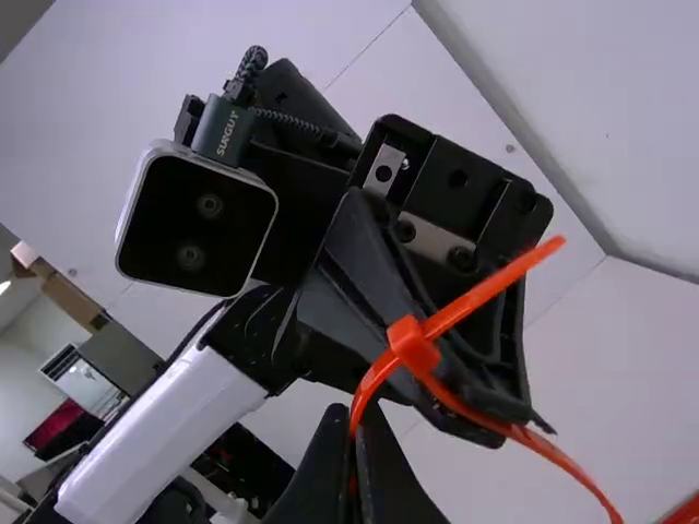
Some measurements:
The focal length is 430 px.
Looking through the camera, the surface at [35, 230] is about 754 mm away.
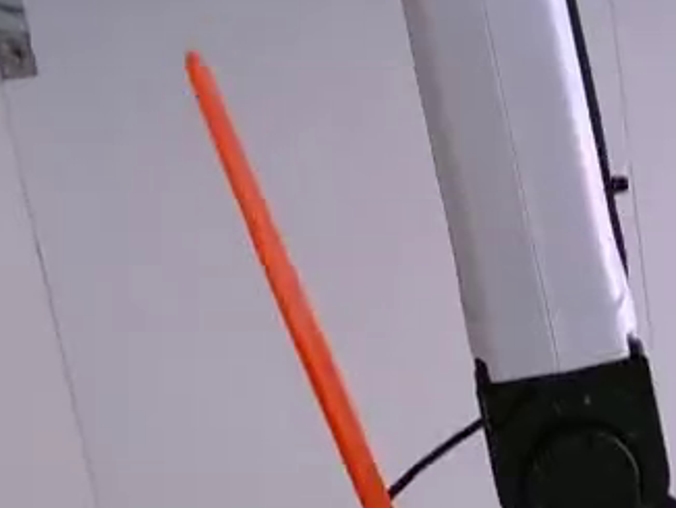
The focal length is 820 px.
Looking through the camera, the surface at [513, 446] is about 258 mm away.
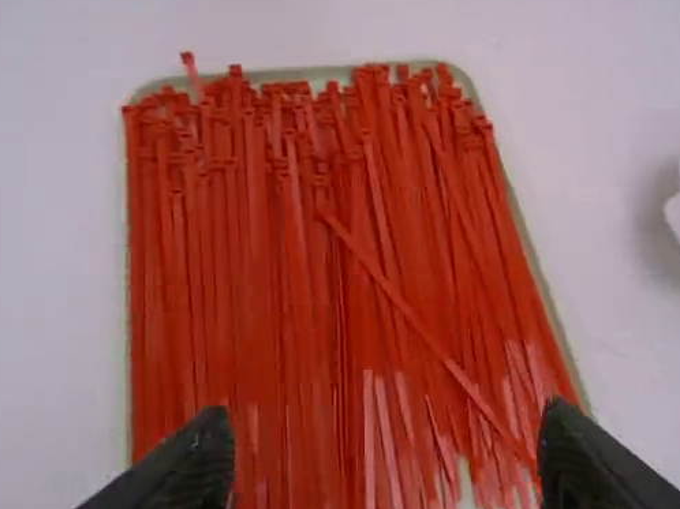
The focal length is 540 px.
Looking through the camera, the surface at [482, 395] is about 312 mm away.
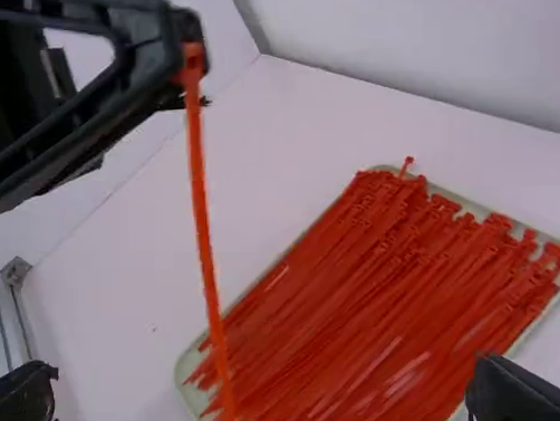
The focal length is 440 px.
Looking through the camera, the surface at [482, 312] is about 405 mm away.
